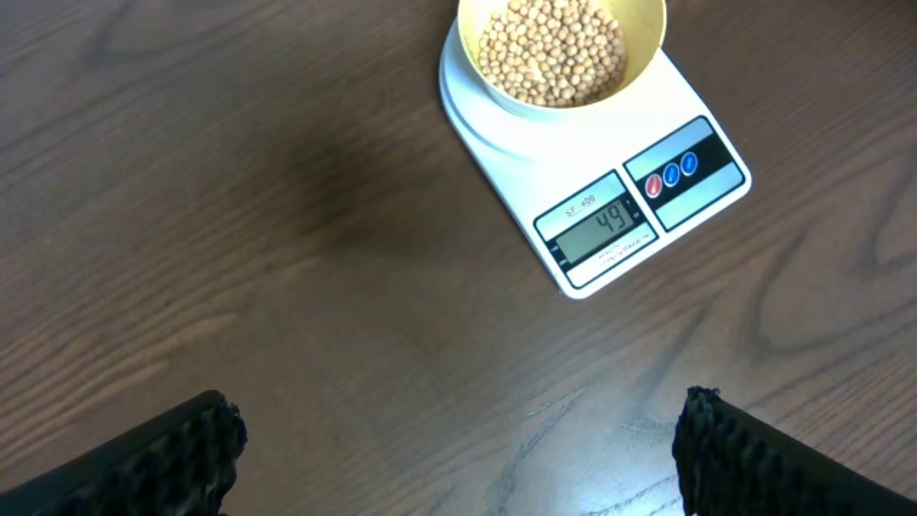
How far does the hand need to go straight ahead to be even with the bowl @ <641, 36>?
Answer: about 9.7in
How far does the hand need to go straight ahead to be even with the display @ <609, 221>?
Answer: about 8.7in
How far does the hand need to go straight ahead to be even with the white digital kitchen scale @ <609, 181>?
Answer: about 9.2in
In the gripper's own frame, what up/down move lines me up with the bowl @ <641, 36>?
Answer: up: 2.7in
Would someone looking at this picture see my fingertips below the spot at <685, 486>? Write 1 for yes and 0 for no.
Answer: 0
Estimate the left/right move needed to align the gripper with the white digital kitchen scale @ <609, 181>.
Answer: right: 3.9in
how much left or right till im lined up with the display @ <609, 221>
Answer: right: 3.9in
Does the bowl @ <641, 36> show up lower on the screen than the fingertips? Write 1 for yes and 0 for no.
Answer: 0
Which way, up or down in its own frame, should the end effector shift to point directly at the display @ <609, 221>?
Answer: down
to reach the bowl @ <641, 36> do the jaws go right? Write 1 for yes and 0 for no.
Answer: 1
